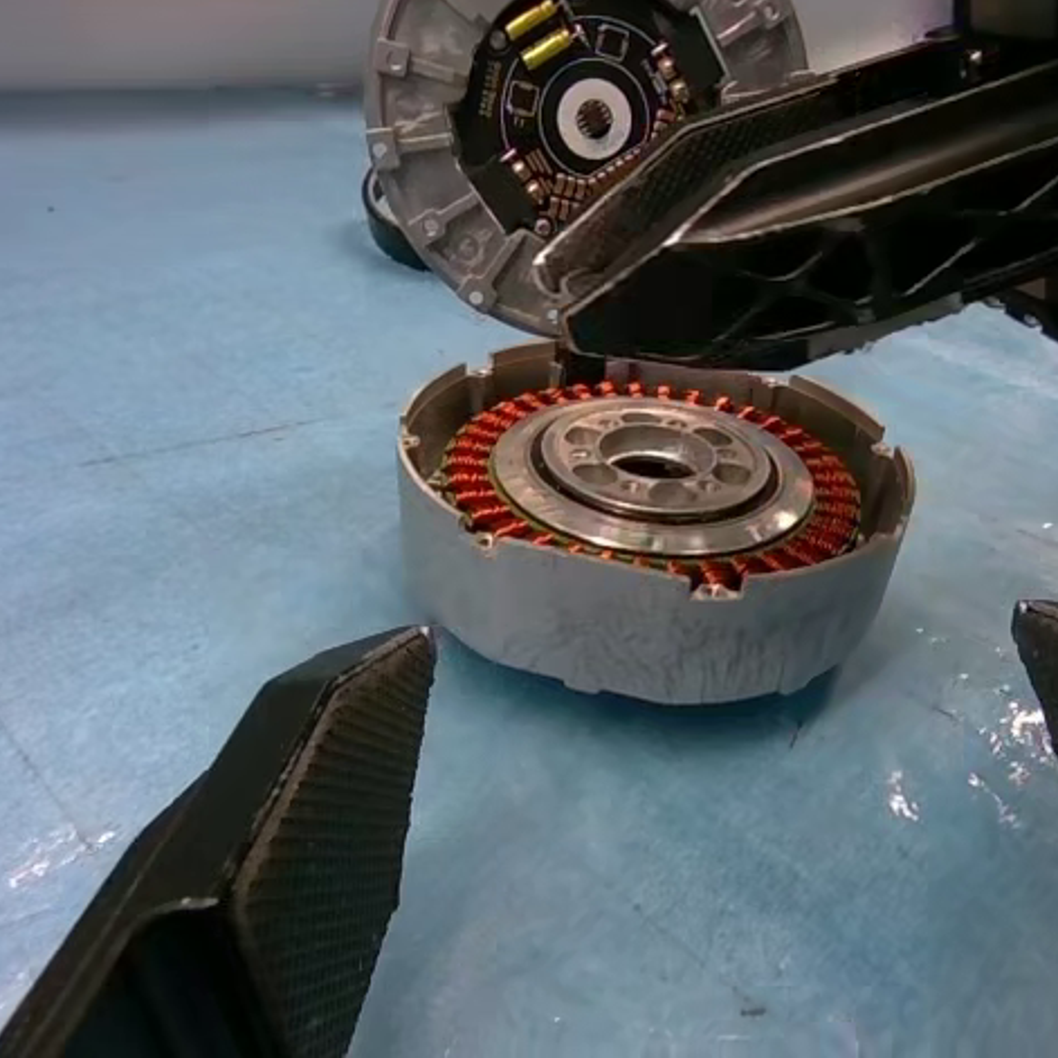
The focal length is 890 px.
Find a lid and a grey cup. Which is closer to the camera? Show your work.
Lid: pixel (571, 117), depth ≈ 17.1 cm
Grey cup: pixel (643, 630), depth ≈ 12.4 cm
Depths: 12.4 < 17.1
Answer: grey cup
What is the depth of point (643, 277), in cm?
10.7
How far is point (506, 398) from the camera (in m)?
0.180
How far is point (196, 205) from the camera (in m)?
0.303
